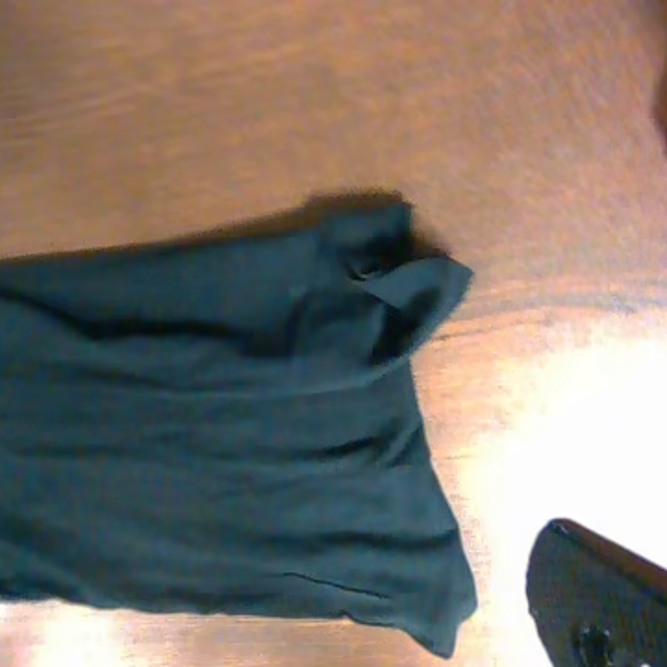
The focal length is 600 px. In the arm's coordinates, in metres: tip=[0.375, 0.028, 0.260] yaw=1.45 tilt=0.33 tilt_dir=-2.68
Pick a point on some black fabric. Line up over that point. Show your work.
Black fabric: pixel (139, 406)
Spot straight below the gripper: (332, 326)
Offset right in the picture: about -0.124 m
Offset up in the picture: about -0.060 m
Picture right, in the arm's axes = (cos(yaw), sin(yaw)) = (cos(1.45), sin(1.45)) = (0.121, 0.993)
Picture up, in the arm's axes = (-sin(yaw), cos(yaw)) = (-0.993, 0.121)
Move = offset right * picture right + offset up * picture up = -0.124 * (0.121, 0.993) + (-0.060) * (-0.993, 0.121) = (0.045, -0.130) m
Goal = tip + move = (0.375, 0.028) + (0.045, -0.130) = (0.420, -0.102) m
Distance to move = sqrt(0.045^2 + (-0.130)^2) = 0.138 m
Lined up before moving (within 0.02 m)? 0.138 >= 0.02, so no
